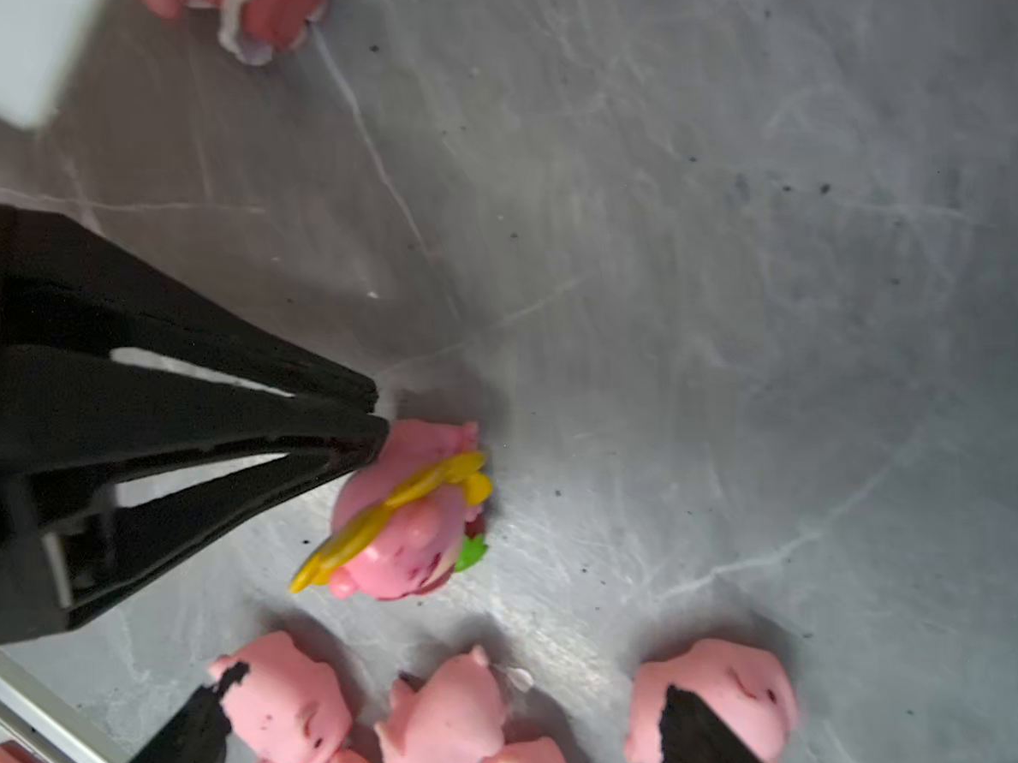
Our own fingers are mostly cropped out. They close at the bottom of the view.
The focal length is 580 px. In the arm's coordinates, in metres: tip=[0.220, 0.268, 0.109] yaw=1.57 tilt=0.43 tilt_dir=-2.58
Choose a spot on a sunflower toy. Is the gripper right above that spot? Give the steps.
Sunflower toy: at (405, 518)
Where the gripper would land: (508, 525)
Offset right in the image ≈ -0.022 m
Offset up in the image ≈ 0.013 m
Image right, in the arm's axes = (cos(yaw), sin(yaw)) = (cos(1.57), sin(1.57)) = (0.001, 1.000)
Image up, in the arm's axes = (-sin(yaw), cos(yaw)) = (-1.000, 0.001)
Move = offset right * image right + offset up * image up = -0.022 * (0.001, 1.000) + 0.013 * (-1.000, 0.001) = (-0.013, -0.022) m
New position = tip + move = (0.220, 0.268) + (-0.013, -0.022) = (0.207, 0.246) m
Distance to move = sqrt((-0.013)^2 + (-0.022)^2) = 0.026 m
Lined up (within 0.02 m)? 0.026 >= 0.02, so no
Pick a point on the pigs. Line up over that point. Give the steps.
Pigs: at (442, 741)
Where the gripper would land: (508, 525)
Offset right in the image ≈ -0.016 m
Offset up in the image ≈ -0.053 m
Image right, in the arm's axes = (cos(yaw), sin(yaw)) = (cos(1.57), sin(1.57)) = (0.001, 1.000)
Image up, in the arm's axes = (-sin(yaw), cos(yaw)) = (-1.000, 0.001)
Move = offset right * image right + offset up * image up = -0.016 * (0.001, 1.000) + (-0.053) * (-1.000, 0.001) = (0.053, -0.016) m
New position = tip + move = (0.220, 0.268) + (0.053, -0.016) = (0.273, 0.252) m
Distance to move = sqrt(0.053^2 + (-0.016)^2) = 0.055 m
Already lined up (within 0.02 m)? 0.055 >= 0.02, so no
